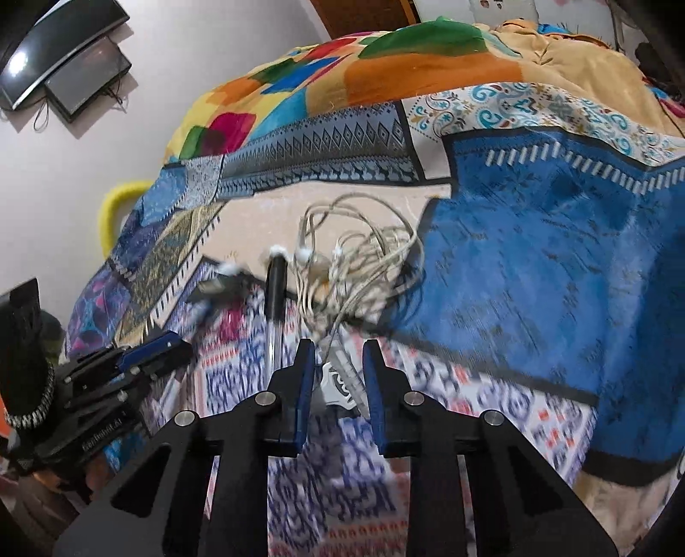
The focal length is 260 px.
Q: Is the point at (122, 184) in front of the point at (330, 392), as seen from the camera?
A: no
Q: Determine the distance from the point at (122, 184) to the point at (330, 392). Measure in millimeters. Roughly is fine. Digits only.
A: 1315
Q: How far does the camera sit from the white razor at (330, 387)? Measure in millimeters. Roughly is fine. Digits only.
A: 127
Q: What distance is the point at (551, 263) from the camera at? Measure in millimeters. Roughly is fine. Digits only.
A: 106
Q: How much more remote from the camera is the point at (234, 221) than the point at (535, 226)? Measure in millimeters. Roughly is fine. Digits only.
A: 126
Q: Give me the direct distance from the point at (525, 208) to the white razor at (330, 387). Measure in millimeters. Roughly is fine. Digits only.
A: 156
